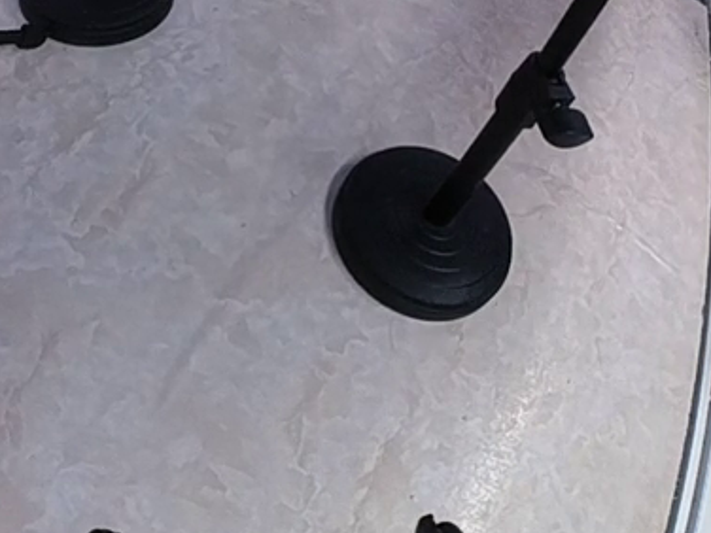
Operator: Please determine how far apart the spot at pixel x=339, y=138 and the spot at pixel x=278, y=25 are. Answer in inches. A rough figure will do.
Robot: My estimate is 4 in.
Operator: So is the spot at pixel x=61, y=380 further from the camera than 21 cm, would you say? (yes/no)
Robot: yes
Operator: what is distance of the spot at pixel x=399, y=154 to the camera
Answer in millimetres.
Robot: That's 403 mm.
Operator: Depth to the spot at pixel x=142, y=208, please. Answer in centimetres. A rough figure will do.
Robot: Maybe 35 cm.
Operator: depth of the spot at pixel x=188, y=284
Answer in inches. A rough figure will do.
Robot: It's about 13 in away.
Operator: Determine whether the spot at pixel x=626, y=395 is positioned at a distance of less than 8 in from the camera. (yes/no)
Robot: no
